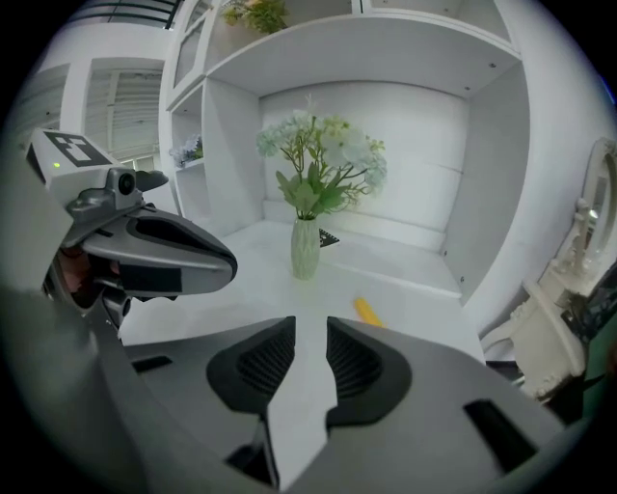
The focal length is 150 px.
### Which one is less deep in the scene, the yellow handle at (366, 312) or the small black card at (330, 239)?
the yellow handle

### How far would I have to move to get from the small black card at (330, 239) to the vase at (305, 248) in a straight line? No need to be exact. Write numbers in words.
seventeen centimetres

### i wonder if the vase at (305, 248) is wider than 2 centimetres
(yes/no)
yes

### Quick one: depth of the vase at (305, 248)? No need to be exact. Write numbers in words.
twenty-five centimetres

